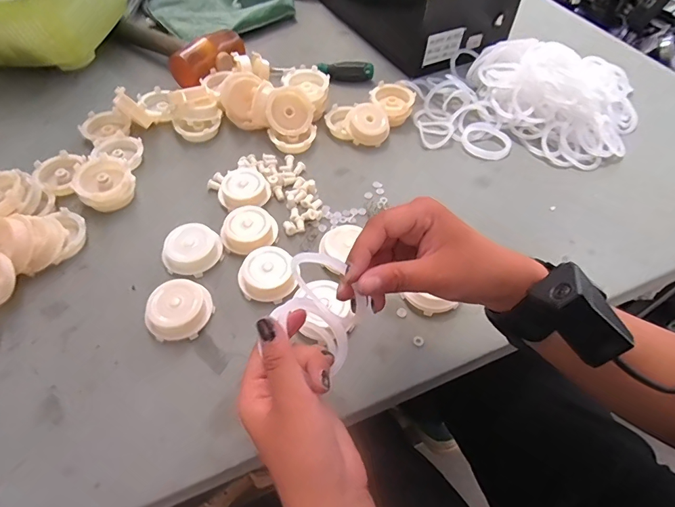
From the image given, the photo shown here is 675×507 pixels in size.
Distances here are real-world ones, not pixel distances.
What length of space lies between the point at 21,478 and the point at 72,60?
531mm

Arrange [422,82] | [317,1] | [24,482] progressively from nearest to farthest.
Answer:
[24,482] < [422,82] < [317,1]

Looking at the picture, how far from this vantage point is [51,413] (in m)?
0.32

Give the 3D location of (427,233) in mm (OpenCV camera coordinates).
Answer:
(59, -13, 269)

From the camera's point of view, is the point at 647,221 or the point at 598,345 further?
the point at 647,221

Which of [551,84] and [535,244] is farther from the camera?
[551,84]

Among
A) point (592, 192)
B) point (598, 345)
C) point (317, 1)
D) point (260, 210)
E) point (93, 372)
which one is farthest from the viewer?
point (317, 1)

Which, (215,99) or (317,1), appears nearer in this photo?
(215,99)

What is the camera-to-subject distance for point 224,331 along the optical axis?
370 mm

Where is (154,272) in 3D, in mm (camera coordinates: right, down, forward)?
(-179, 18, 402)

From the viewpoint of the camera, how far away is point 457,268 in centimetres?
25.9

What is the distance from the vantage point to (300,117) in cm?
52.3

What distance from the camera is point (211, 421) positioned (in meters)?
0.33

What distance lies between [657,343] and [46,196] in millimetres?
579

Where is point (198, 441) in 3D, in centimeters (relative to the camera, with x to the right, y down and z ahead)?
(-10.9, 14.7, 32.1)

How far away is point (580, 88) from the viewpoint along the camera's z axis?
0.51 meters

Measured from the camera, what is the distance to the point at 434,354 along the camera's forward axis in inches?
14.35

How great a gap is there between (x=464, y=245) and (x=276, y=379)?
14.2cm

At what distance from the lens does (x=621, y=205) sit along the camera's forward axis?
480 mm

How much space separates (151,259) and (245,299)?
11.1cm

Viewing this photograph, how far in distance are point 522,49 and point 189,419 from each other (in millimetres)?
605

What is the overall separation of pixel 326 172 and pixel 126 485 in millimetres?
365

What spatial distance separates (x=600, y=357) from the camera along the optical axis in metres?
0.26
